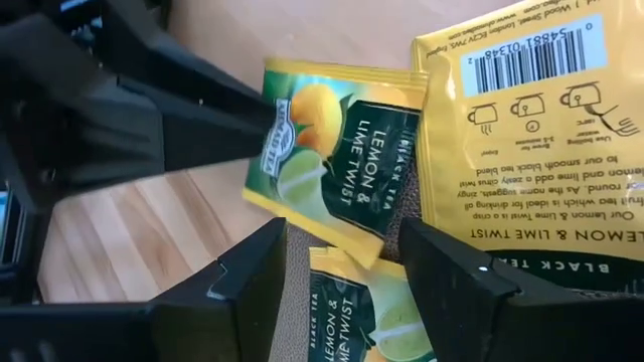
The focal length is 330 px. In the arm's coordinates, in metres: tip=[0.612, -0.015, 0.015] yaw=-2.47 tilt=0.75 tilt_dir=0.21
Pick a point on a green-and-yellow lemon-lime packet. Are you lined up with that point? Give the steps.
Green-and-yellow lemon-lime packet: pixel (332, 151)
Spot straight below the gripper: (369, 230)
Gap right in the image ≈ -0.016 m
Gap up in the image ≈ 0.028 m
Image right, in the arm's axes = (cos(yaw), sin(yaw)) = (cos(-2.47), sin(-2.47)) = (-0.783, -0.622)
Image up, in the arm's axes = (-sin(yaw), cos(yaw)) = (0.622, -0.783)
Move = gap right × image right + gap up × image up = -0.016 × (-0.783, -0.622) + 0.028 × (0.622, -0.783) = (0.030, -0.012) m
New position = tip + move = (0.612, -0.015) + (0.030, -0.012) = (0.642, -0.027) m
Length of the move = √(0.030² + (-0.012)²) = 0.032 m
Lined up (within 0.02 m)? 0.032 ≥ 0.02, so no
